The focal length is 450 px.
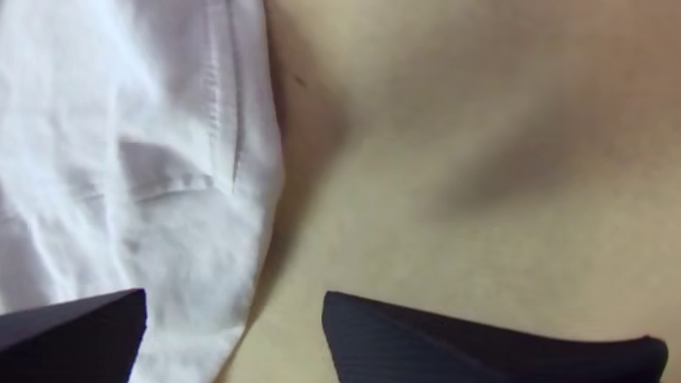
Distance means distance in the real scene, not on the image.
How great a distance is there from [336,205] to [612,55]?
9.6cm

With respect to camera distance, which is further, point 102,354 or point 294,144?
point 294,144

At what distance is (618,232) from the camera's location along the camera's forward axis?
0.127m

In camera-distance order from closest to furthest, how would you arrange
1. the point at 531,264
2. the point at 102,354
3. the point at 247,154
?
the point at 102,354 < the point at 247,154 < the point at 531,264

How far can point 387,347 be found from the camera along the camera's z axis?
77mm

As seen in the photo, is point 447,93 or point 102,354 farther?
point 447,93

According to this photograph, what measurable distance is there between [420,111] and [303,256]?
0.191ft

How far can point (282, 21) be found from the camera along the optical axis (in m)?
0.116

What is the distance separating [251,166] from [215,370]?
97 mm

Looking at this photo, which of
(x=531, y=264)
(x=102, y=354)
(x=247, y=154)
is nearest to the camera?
(x=102, y=354)

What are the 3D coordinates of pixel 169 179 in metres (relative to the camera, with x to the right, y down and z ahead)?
(-0.048, -0.003, 0.121)

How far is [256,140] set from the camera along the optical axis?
0.372 ft

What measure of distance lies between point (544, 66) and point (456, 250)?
0.198 feet

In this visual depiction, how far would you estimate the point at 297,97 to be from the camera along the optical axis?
0.406 ft

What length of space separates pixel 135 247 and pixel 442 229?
96 mm

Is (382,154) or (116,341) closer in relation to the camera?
(116,341)

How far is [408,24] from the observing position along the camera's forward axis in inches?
4.44

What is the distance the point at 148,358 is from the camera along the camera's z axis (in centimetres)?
16.7

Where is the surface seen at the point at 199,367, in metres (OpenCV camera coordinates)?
(-0.054, 0.072, 0.165)

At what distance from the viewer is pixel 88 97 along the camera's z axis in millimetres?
127

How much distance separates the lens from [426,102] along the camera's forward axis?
0.395 feet

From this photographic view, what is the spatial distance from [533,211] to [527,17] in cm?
5.6

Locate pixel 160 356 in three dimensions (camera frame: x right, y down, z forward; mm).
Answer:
(-71, 69, 165)
